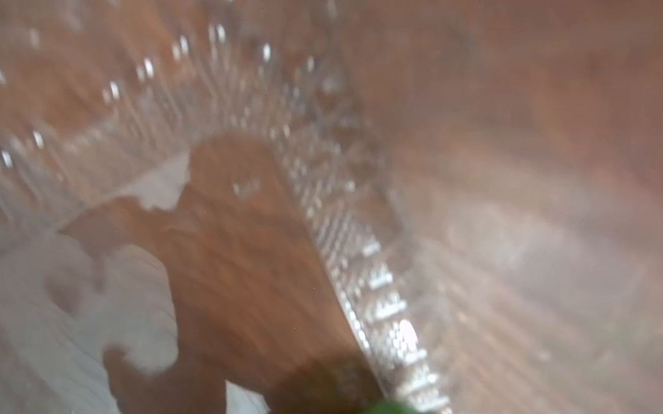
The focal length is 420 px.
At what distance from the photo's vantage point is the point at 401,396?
0.085m

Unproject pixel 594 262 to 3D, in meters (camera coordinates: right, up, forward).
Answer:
(0.048, -0.010, 0.083)

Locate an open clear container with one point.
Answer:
[378, 291]

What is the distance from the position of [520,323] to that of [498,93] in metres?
0.041

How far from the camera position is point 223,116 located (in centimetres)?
6.7

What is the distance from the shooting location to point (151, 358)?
0.075 m

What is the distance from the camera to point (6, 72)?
0.200 ft

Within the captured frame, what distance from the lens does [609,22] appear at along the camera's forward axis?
7.3 cm

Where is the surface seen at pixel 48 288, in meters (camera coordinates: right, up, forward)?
(-0.051, -0.014, 0.069)

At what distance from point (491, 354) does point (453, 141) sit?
4.1 cm

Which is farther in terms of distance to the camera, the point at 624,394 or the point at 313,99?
the point at 624,394

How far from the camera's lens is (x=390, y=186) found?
0.074m

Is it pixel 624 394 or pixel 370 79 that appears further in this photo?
pixel 624 394

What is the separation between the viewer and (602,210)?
81 mm

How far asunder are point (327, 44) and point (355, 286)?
38 mm

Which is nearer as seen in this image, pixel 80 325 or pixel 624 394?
pixel 80 325

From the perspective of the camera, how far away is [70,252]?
6.8cm

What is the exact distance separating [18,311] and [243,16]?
0.062 m
